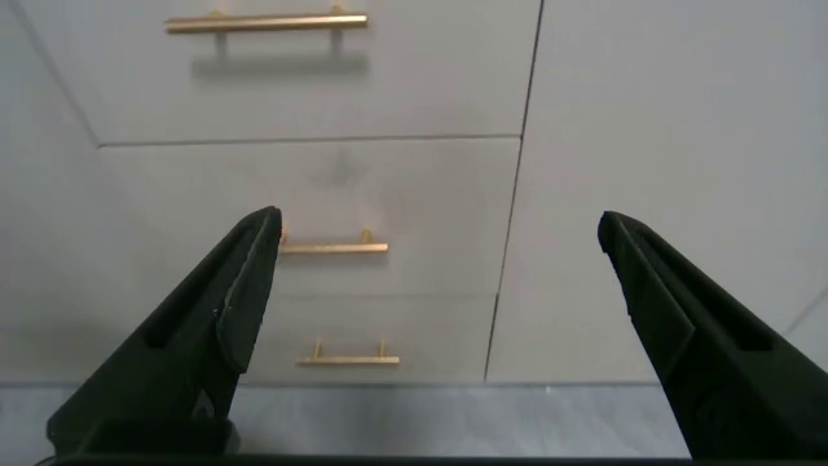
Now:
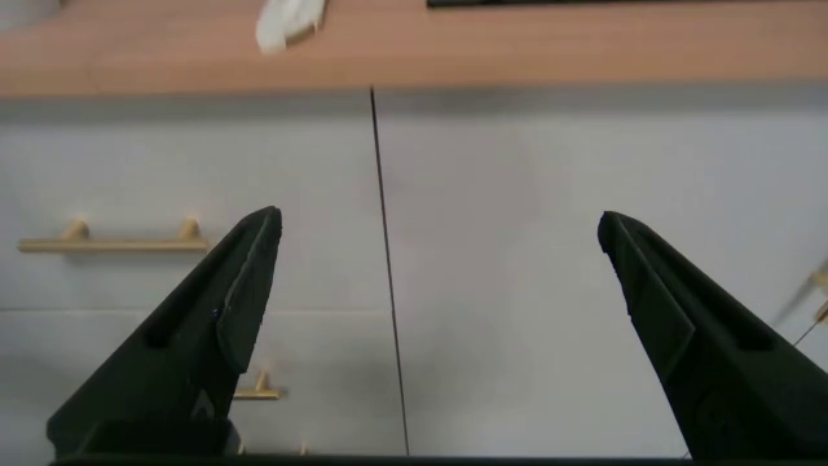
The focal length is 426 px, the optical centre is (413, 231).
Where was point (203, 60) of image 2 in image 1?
out of view
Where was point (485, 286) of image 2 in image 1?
[611, 117]
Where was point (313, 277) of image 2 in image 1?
[441, 101]
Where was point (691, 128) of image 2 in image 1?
out of view
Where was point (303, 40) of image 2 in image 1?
out of view
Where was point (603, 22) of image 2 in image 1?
out of view
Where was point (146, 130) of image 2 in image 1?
out of view
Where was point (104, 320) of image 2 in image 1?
[206, 167]
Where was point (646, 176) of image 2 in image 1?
out of view
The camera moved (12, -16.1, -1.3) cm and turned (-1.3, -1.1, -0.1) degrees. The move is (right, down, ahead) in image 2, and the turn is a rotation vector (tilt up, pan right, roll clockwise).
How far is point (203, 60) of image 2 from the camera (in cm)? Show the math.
Same point in image 1: out of view, so can't triangulate
Estimated depth: about 22.9 cm
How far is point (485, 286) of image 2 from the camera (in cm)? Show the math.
Same point in image 1: (611, 117)
Lens distortion: small
Corrected for the turn = (611, 117) rotated by (1.3, 1.1, 0.1) degrees = (623, 106)
Disparity in y = 106 - 286 = -180 px
Pixels from centre = 106 - 231 = -125 px
Depth = (focal length * move down - pixels from centre * move ahead) / disparity = (426 * (-16.1) - (-125) * (-1.3)) / (-180) = (-6858.6 - 162.5) / (-180) = -7021.1 / (-180) = 39.0 cm
